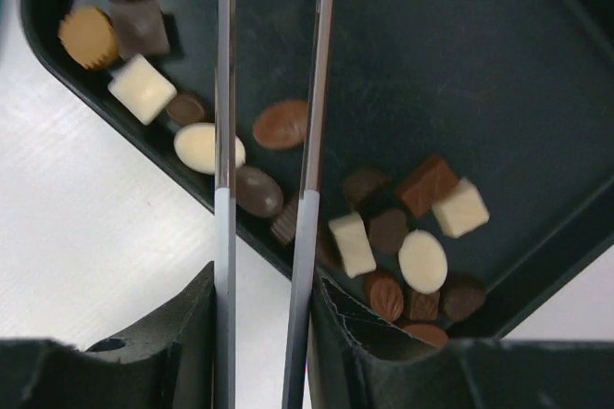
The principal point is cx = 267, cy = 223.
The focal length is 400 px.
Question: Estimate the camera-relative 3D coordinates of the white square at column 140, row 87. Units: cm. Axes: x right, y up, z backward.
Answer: (-7.0, 7.5, -21.9)

